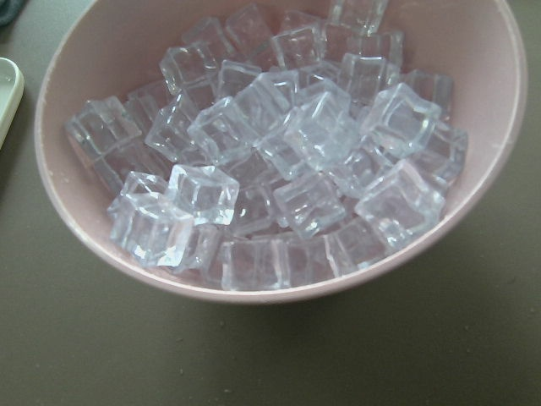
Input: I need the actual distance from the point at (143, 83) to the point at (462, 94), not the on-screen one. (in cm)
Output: roughly 16.6 centimetres
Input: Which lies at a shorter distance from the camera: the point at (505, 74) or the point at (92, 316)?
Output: the point at (505, 74)
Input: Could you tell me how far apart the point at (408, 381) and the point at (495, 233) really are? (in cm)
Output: roughly 9.4 centimetres
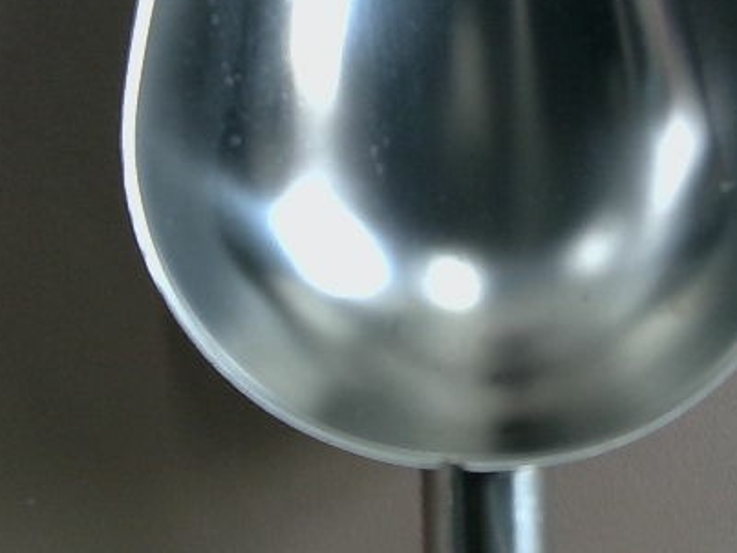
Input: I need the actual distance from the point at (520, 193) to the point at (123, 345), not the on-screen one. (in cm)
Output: roughly 8.3 centimetres
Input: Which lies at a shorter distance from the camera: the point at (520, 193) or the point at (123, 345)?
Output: the point at (520, 193)
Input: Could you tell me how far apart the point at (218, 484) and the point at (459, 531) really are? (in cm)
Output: roughly 7.1 centimetres
